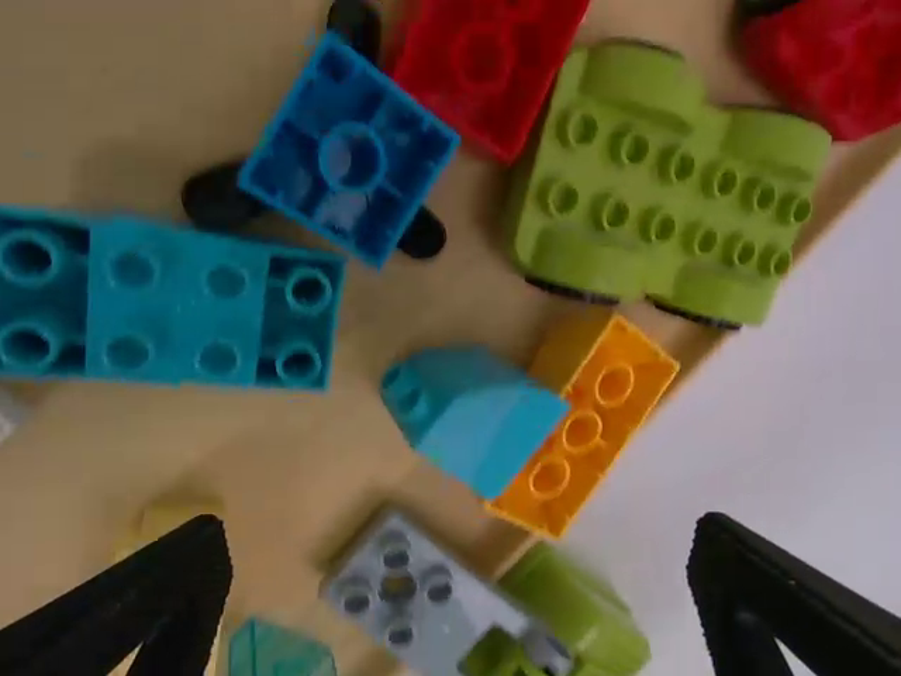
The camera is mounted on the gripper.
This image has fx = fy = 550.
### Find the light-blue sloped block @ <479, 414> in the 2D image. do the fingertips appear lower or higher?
lower

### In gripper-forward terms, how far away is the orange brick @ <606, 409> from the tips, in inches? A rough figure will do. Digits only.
3

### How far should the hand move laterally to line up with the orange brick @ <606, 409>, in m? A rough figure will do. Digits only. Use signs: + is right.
0.04

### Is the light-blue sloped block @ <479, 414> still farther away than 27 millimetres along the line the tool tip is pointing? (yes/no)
yes

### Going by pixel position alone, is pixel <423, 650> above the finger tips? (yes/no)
no

